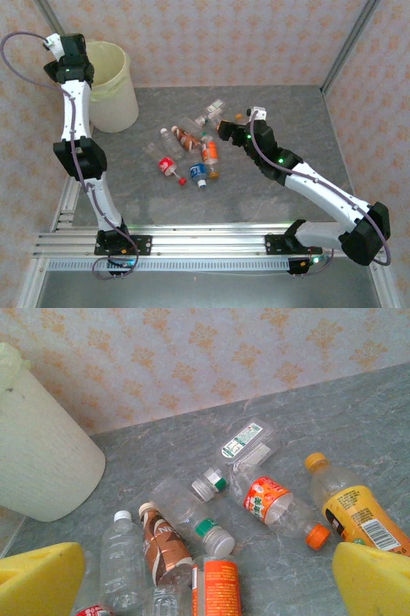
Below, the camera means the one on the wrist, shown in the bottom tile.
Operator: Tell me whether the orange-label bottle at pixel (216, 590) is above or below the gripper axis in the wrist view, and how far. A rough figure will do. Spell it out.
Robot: down nineteen centimetres
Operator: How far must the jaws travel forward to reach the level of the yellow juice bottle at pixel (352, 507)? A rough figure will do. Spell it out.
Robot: sixteen centimetres
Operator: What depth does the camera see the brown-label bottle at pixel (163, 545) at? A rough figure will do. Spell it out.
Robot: thirty-five centimetres
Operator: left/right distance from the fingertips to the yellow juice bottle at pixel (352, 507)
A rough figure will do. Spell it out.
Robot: right sixteen centimetres
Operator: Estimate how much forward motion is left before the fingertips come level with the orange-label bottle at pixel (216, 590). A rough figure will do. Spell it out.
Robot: twelve centimetres
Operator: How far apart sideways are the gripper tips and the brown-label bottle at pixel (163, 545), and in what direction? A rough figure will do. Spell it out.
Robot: left six centimetres
